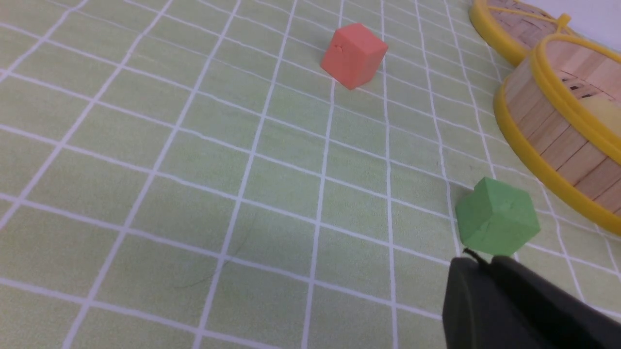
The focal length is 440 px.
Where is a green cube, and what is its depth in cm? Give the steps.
Location: (497, 216)
Opposite edges: (466, 246), (525, 191)
Span in pixels = sqrt((525 - 466)^2 + (246 - 191)^2) = 81 px
Actual span ≈ 5.4 cm
Depth = focal length * actual span / span in pixels = 440 * 5.4 / 81 = 29.3 cm
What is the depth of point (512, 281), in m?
0.10
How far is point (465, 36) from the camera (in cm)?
54.2
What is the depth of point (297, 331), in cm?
20.9
